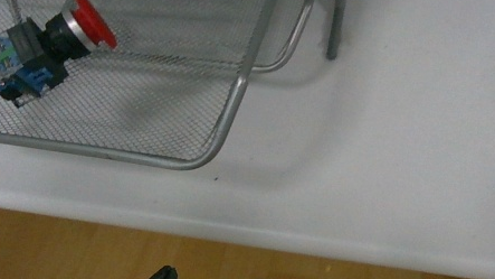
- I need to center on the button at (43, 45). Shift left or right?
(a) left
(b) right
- a
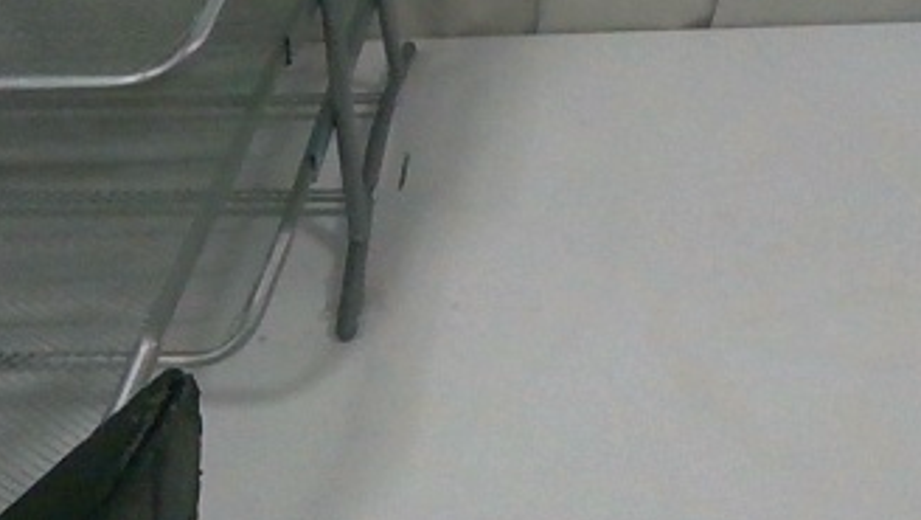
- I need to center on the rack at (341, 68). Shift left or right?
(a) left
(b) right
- a
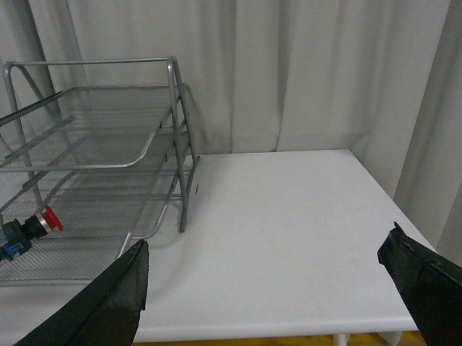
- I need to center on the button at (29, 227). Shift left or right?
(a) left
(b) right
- a
